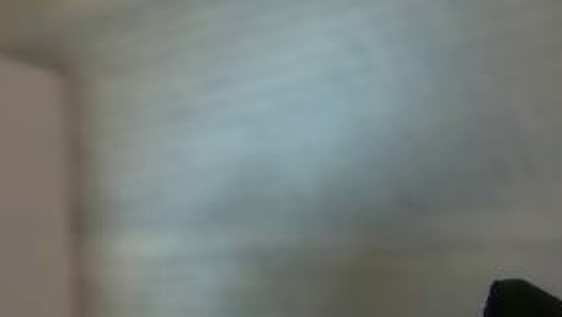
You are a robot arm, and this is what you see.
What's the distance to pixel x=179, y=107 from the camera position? 298 mm
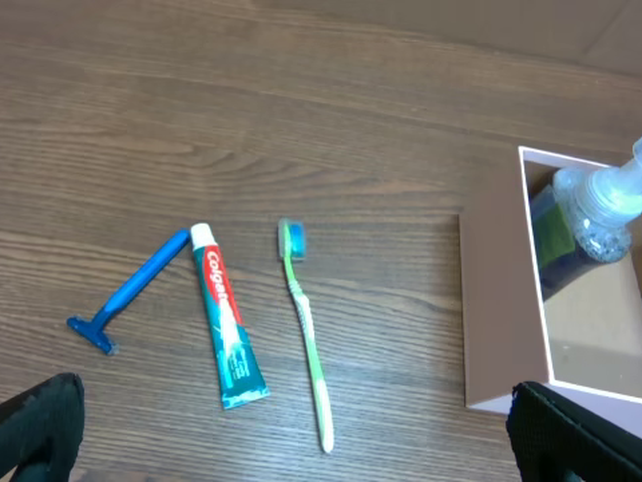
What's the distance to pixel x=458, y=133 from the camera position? 494 mm
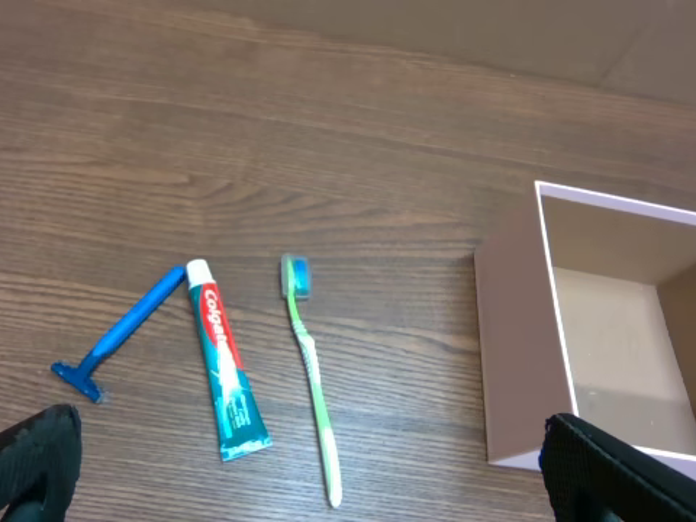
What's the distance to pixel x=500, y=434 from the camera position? 334 mm
